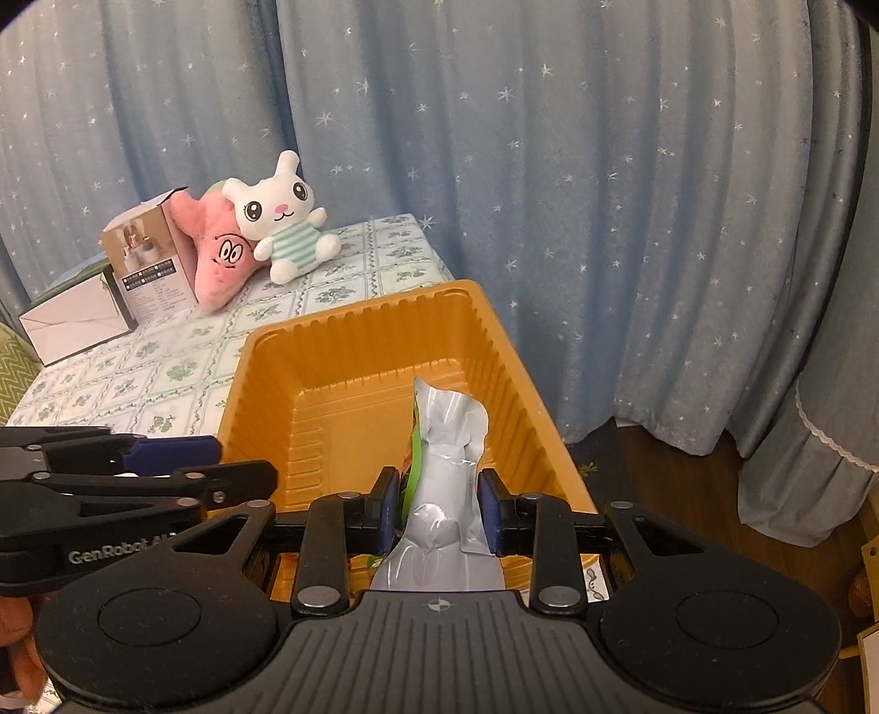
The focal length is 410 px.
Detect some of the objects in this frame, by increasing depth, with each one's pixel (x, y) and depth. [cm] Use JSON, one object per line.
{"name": "orange plastic bin", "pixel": [326, 397], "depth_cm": 36.7}
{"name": "white rabbit plush toy", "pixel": [276, 213], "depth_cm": 51.0}
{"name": "brown cardboard box", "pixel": [153, 263], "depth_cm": 52.0}
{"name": "pink starfish plush toy", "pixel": [226, 260], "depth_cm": 54.4}

